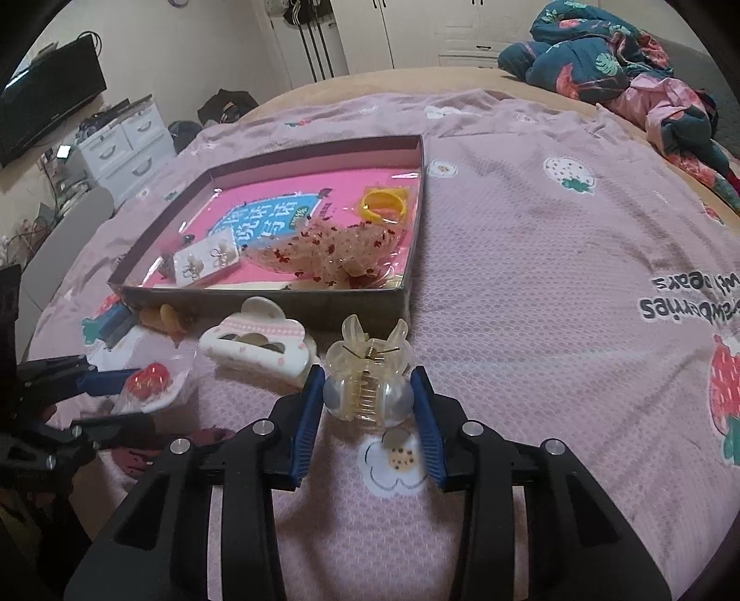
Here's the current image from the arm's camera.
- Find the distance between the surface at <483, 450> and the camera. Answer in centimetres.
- ~6.7 cm
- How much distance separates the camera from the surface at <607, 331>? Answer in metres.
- ~0.125 m
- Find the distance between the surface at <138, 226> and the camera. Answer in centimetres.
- ~34.8 cm
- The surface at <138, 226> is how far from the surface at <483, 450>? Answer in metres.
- ~0.530 m
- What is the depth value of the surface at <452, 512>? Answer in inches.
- ~3.6 in
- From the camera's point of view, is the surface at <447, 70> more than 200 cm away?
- no
